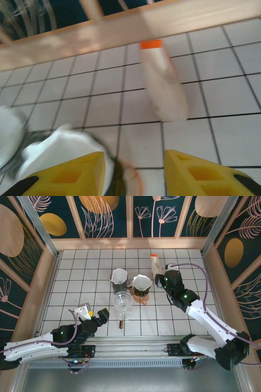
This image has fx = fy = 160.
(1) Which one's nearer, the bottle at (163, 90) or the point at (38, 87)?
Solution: bottle at (163, 90)
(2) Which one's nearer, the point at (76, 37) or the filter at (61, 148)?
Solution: filter at (61, 148)
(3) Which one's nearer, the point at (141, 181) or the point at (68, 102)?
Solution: point at (141, 181)
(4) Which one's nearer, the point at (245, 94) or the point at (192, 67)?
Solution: point at (245, 94)
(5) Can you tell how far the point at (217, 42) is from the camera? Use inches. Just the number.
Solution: 17.7
